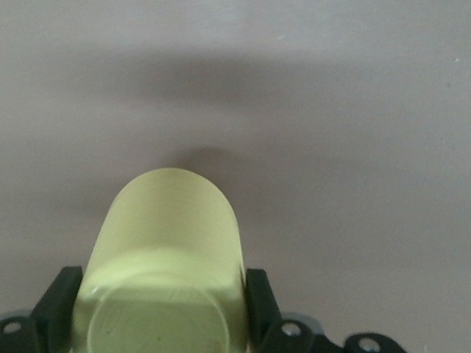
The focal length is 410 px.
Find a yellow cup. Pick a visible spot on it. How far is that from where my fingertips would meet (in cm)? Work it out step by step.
Where the fingertips would meet: at (166, 288), depth: about 16.4 cm
Yellow cup: at (159, 315), depth: about 12.8 cm
Forward = object depth - fingertip depth = 12.8 - 16.4 = -3.6 cm
Right of the fingertips: about 0.0 cm
Down from the fingertips: about -0.4 cm
Straight-line distance = sqrt(forward^2 + right^2 + down^2) = sqrt((-3.6)^2 + 0.0^2 + (-0.4)^2) = 3.6 cm
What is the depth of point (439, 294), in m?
0.296
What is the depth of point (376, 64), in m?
0.265
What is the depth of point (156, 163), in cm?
28.8
